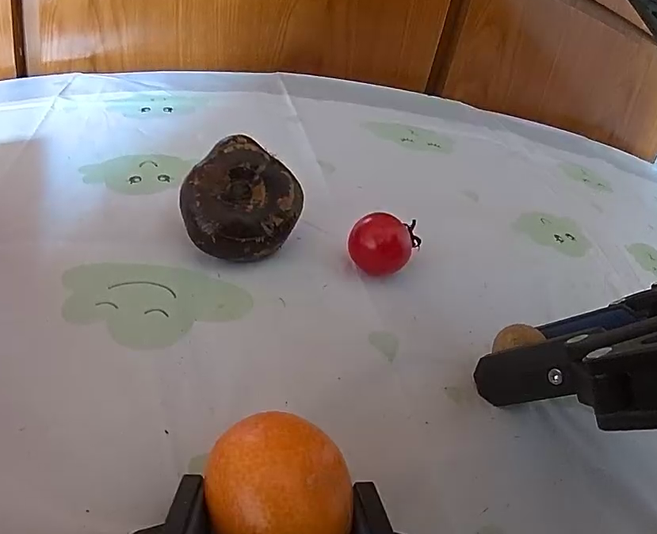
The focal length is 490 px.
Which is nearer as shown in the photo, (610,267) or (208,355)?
(208,355)

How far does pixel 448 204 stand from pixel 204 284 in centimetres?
15.5

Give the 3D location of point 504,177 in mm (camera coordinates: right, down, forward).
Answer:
(125, -68, 330)

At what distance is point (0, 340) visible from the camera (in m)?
0.132

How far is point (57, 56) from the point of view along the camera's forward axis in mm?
355

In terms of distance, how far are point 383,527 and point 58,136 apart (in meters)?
0.268

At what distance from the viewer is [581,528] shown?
0.125m

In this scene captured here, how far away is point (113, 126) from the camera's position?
26.8 centimetres

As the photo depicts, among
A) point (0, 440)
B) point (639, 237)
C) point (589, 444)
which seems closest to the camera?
point (0, 440)

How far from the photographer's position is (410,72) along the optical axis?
0.451 metres

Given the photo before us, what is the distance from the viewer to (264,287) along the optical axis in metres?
0.179

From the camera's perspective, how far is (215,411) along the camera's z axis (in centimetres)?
13.2

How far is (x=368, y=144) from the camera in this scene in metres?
0.311

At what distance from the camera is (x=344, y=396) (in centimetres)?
14.7

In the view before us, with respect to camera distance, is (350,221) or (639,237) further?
(639,237)

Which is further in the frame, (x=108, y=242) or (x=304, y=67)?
(x=304, y=67)

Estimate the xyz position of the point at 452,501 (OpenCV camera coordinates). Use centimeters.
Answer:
(3.7, 6.5, 12.5)

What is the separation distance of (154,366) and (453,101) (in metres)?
0.404

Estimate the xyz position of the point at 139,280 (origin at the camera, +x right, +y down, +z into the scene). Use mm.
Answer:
(-68, 3, 169)

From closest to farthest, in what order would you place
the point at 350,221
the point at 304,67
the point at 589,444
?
1. the point at 589,444
2. the point at 350,221
3. the point at 304,67

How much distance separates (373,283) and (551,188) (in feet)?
0.727

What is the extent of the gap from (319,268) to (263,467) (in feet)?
0.363

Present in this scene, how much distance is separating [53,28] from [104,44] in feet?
0.162
